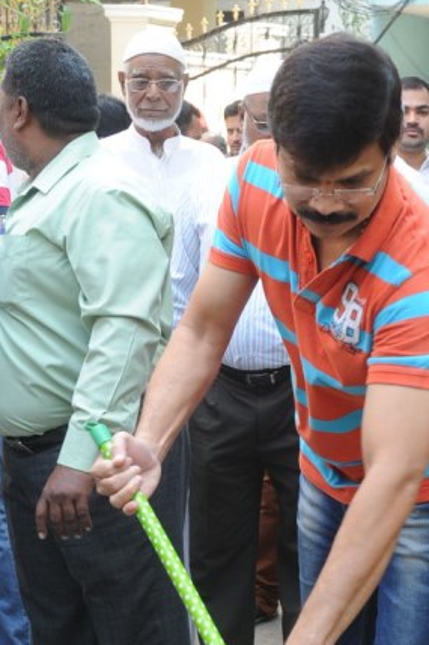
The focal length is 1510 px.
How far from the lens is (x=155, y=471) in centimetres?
324

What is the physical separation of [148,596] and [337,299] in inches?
51.9

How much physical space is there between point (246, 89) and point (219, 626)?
2346 millimetres

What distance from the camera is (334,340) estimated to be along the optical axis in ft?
10.4

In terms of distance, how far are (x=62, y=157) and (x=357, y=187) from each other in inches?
54.0

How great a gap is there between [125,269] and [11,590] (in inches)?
69.8

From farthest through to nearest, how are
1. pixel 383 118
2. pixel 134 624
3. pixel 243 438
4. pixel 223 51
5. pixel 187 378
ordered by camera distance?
pixel 223 51, pixel 243 438, pixel 134 624, pixel 187 378, pixel 383 118

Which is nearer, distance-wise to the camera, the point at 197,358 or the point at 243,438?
the point at 197,358

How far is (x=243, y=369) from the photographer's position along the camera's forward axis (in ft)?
16.6

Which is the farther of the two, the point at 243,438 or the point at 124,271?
the point at 243,438

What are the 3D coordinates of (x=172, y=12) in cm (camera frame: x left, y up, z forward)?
(34, 254, 1271)

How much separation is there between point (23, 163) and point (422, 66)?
19.9m

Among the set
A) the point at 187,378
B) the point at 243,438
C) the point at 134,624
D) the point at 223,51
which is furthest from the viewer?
the point at 223,51

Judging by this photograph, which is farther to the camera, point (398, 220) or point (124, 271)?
point (124, 271)

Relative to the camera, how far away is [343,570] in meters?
2.77

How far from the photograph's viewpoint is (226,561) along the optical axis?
16.6ft

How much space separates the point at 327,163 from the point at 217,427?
7.40 ft

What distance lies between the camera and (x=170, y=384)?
3456 millimetres

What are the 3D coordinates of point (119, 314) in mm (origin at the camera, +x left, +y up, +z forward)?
(242, 18, 3914)

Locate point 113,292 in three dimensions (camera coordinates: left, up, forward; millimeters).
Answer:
(258, 76, 3933)

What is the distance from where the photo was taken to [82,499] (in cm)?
385

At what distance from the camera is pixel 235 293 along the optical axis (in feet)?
11.5

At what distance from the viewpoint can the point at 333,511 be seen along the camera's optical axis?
3530 millimetres
